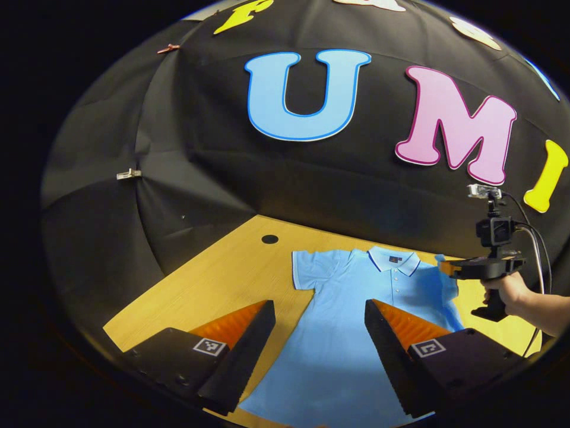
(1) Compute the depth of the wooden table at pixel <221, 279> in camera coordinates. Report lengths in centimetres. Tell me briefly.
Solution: I'd say 41.2 centimeters.
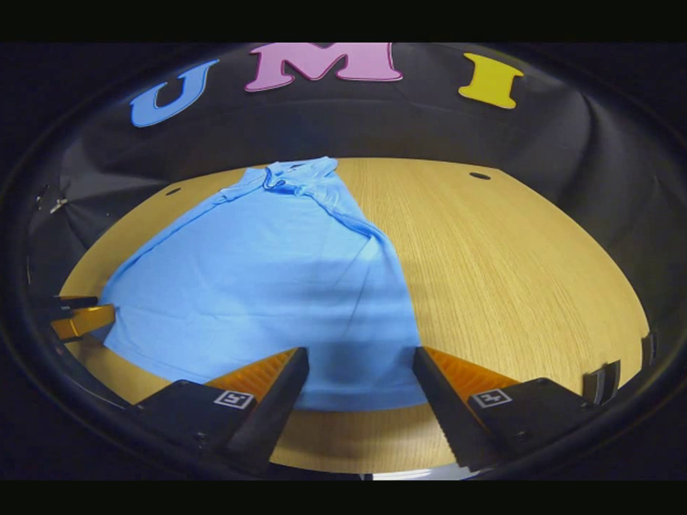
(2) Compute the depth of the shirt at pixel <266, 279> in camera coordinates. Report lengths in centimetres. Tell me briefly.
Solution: I'd say 22.1 centimeters.
